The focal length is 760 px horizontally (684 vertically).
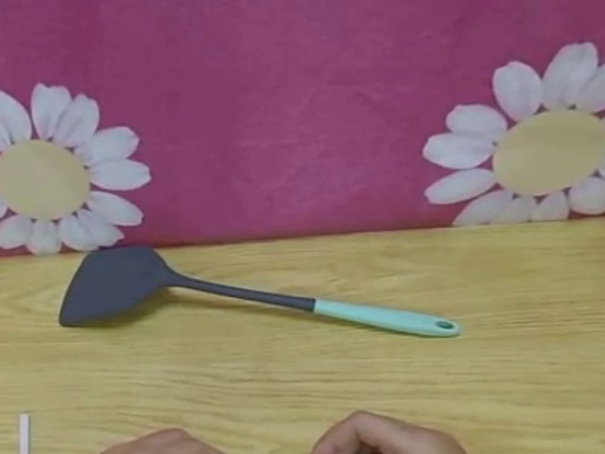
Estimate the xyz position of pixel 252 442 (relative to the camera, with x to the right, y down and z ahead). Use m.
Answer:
(-0.031, 0.168, 0.535)

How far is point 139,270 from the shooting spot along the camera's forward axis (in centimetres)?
64.3

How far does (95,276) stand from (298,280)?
172 millimetres

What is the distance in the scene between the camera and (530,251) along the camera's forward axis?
27.72 inches

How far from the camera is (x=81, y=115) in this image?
581 millimetres

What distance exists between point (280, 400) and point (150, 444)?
0.187 m

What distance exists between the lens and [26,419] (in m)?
0.530

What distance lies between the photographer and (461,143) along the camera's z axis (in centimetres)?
67.2

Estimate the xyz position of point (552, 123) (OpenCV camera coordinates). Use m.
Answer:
(0.176, -0.080, 0.669)

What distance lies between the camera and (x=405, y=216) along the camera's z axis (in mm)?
706

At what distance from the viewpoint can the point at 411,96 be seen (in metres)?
0.641

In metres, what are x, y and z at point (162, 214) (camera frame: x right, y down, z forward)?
(-0.116, -0.014, 0.653)

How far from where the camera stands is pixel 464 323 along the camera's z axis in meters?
0.636

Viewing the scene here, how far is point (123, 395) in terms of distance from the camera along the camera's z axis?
1.826 ft
